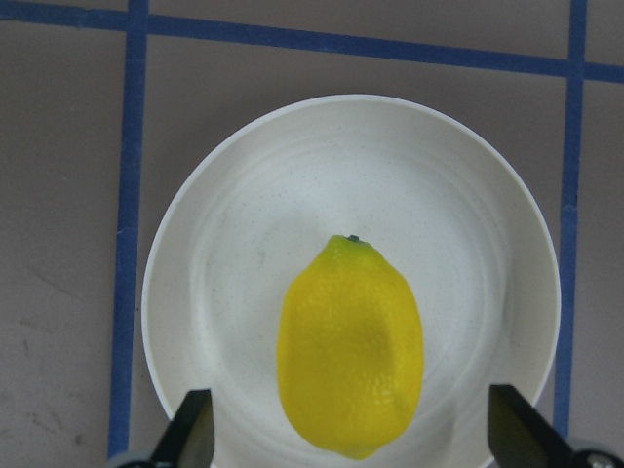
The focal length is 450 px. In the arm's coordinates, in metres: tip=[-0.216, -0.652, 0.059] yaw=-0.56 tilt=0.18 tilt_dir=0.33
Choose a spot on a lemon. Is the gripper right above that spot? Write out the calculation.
Lemon: pixel (351, 351)
Going straight down, the gripper lands at: (342, 389)
Offset right in the image: about 0.004 m
Offset up in the image: about 0.014 m
Image right, in the arm's axes = (cos(yaw), sin(yaw)) = (cos(-0.56), sin(-0.56)) = (0.847, -0.531)
Image up, in the arm's axes = (-sin(yaw), cos(yaw)) = (0.531, 0.847)
Move = offset right * image right + offset up * image up = 0.004 * (0.847, -0.531) + 0.014 * (0.531, 0.847) = (0.011, 0.010) m
Goal = tip + move = (-0.216, -0.652) + (0.011, 0.010) = (-0.205, -0.642) m
Distance to move = sqrt(0.011^2 + 0.010^2) = 0.015 m
Lined up (within 0.02 m)? 0.015 < 0.02, so yes
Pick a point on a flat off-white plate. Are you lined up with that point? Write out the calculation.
Flat off-white plate: pixel (244, 195)
Going straight down, the gripper lands at: (342, 389)
Offset right in the image: about -0.037 m
Offset up in the image: about 0.080 m
Image right, in the arm's axes = (cos(yaw), sin(yaw)) = (cos(-0.56), sin(-0.56)) = (0.847, -0.531)
Image up, in the arm's axes = (-sin(yaw), cos(yaw)) = (0.531, 0.847)
Move = offset right * image right + offset up * image up = -0.037 * (0.847, -0.531) + 0.080 * (0.531, 0.847) = (0.011, 0.087) m
Goal = tip + move = (-0.216, -0.652) + (0.011, 0.087) = (-0.205, -0.565) m
Distance to move = sqrt(0.011^2 + 0.087^2) = 0.088 m
Lined up (within 0.02 m)? 0.088 >= 0.02, so no
